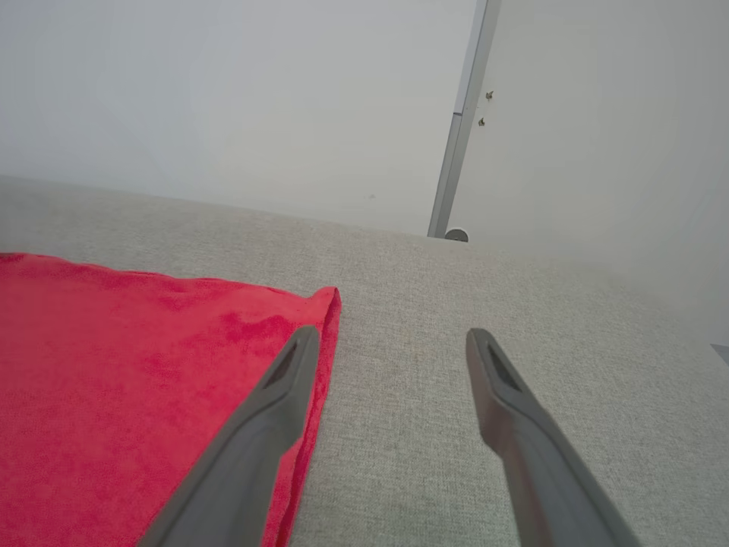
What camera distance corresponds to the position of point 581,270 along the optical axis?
35.2 cm

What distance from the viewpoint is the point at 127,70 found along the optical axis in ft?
1.66

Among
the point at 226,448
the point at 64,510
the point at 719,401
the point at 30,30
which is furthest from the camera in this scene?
the point at 30,30

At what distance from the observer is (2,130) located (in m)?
0.56

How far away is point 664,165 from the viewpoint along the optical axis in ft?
1.77

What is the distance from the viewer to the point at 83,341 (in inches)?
8.06

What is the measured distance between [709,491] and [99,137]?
74.7cm

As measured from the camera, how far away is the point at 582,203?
1.940 ft

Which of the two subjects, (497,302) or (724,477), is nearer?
(724,477)

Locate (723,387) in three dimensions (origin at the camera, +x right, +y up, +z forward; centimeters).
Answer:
(25.2, -8.0, 24.0)

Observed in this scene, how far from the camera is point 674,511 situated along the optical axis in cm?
16.3

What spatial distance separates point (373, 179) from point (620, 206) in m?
0.41

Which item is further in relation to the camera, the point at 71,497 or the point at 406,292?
the point at 406,292

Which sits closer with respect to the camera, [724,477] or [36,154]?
[724,477]

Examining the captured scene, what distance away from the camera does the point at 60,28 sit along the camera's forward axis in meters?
0.48

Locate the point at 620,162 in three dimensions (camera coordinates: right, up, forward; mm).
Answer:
(396, 171, 550)

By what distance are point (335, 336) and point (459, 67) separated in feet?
1.38

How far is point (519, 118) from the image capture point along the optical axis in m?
0.54

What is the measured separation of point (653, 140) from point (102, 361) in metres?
0.70

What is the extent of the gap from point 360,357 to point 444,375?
0.05 m

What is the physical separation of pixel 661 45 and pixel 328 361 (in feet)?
1.97

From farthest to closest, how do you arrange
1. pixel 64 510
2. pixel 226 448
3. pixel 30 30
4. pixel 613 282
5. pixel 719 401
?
1. pixel 30 30
2. pixel 613 282
3. pixel 719 401
4. pixel 64 510
5. pixel 226 448

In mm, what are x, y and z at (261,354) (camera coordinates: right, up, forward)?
(-55, -44, 204)
